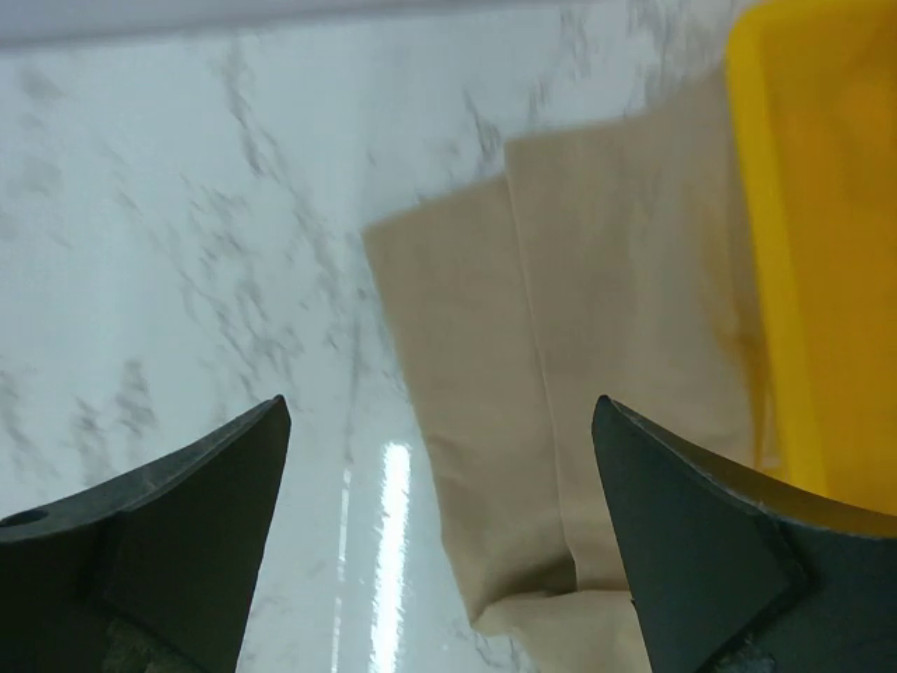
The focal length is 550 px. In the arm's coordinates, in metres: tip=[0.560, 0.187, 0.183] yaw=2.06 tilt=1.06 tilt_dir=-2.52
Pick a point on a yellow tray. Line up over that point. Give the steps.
Yellow tray: at (810, 63)
Going straight down, the gripper lands at: (509, 425)
Offset right in the image ≈ 0.147 m
Offset up in the image ≈ 0.159 m
Image right, in the arm's axes = (cos(yaw), sin(yaw)) = (cos(2.06), sin(2.06)) = (-0.470, 0.883)
Image up, in the arm's axes = (-sin(yaw), cos(yaw)) = (-0.883, -0.470)
Move = offset right * image right + offset up * image up = 0.147 * (-0.470, 0.883) + 0.159 * (-0.883, -0.470) = (-0.209, 0.055) m
Target = tip + move = (0.560, 0.187) + (-0.209, 0.055) = (0.351, 0.242) m
Length of the move = sqrt((-0.209)^2 + 0.055^2) = 0.216 m
Lined up already (within 0.02 m)? 0.216 >= 0.02, so no
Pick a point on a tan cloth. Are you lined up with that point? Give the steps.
Tan cloth: at (568, 281)
Going straight down, the gripper lands at: (509, 425)
Offset right in the image ≈ 0.035 m
Offset up in the image ≈ 0.076 m
Image right, in the arm's axes = (cos(yaw), sin(yaw)) = (cos(2.06), sin(2.06)) = (-0.470, 0.883)
Image up, in the arm's axes = (-sin(yaw), cos(yaw)) = (-0.883, -0.470)
Move = offset right * image right + offset up * image up = 0.035 * (-0.470, 0.883) + 0.076 * (-0.883, -0.470) = (-0.084, -0.005) m
Target = tip + move = (0.560, 0.187) + (-0.084, -0.005) = (0.476, 0.182) m
Length of the move = sqrt((-0.084)^2 + (-0.005)^2) = 0.084 m
Lined up (within 0.02 m)? 0.084 >= 0.02, so no
